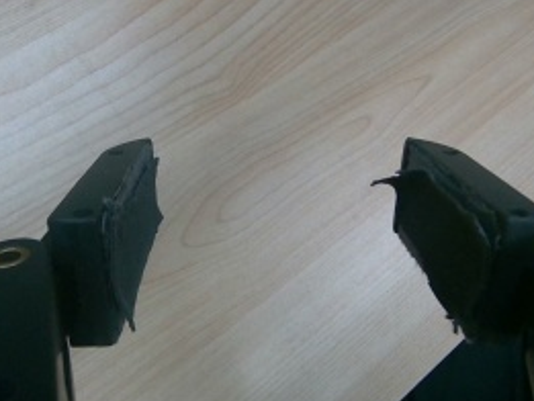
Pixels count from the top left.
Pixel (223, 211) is 0 mm above the table.
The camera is 228 mm above the table.
